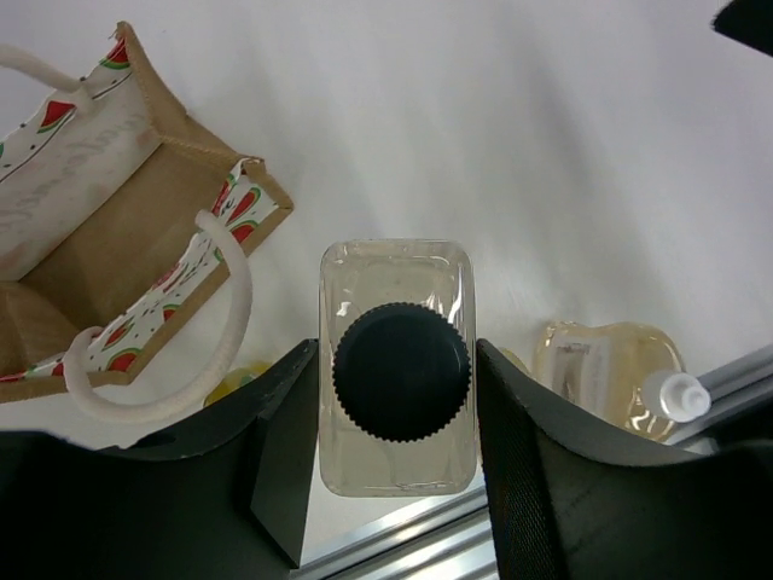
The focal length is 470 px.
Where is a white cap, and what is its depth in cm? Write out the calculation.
Position in the image: (674, 395)
Endpoints: (668, 419), (684, 373)
Size in pixels = √((684 − 668)² + (419 − 373)²) = 49 px
Real size ≈ 2.9 cm
Distance = focal length × real size ÷ size in pixels = 470 × 2.9 ÷ 49 = 27.8 cm
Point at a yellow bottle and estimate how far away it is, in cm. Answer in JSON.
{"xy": [621, 371], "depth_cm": 31.6}
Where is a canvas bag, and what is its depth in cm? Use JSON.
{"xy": [114, 156], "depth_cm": 37.7}
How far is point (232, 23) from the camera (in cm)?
45.1
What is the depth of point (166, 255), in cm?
42.8
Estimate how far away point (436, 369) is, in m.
0.119
